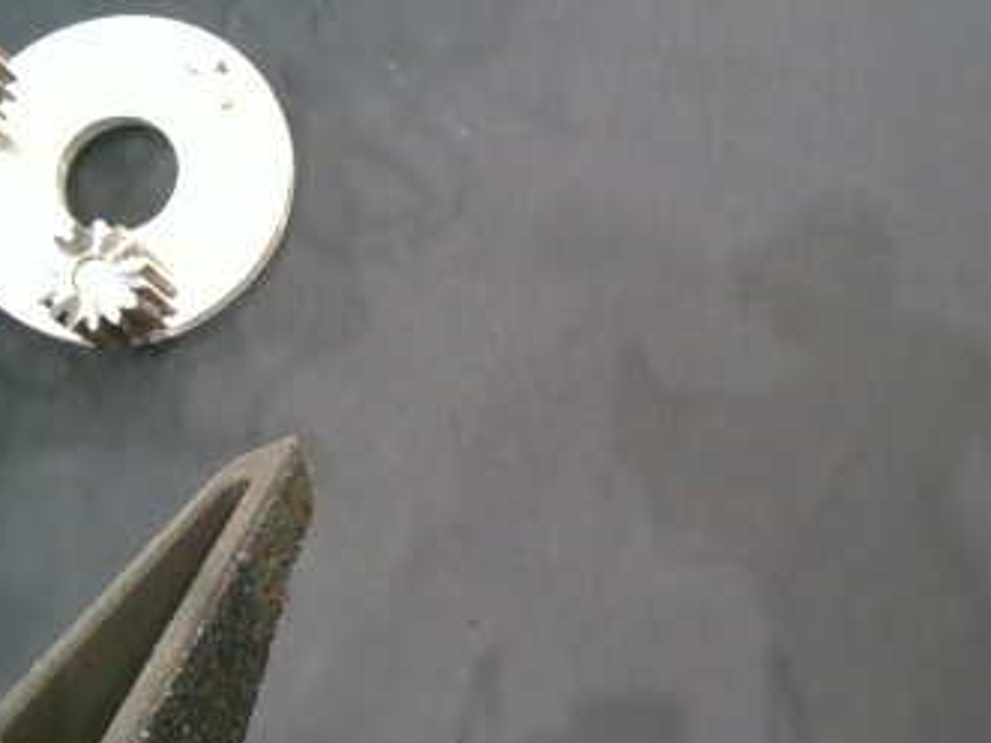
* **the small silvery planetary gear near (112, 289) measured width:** 2 inches
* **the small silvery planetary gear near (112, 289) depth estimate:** 14 inches
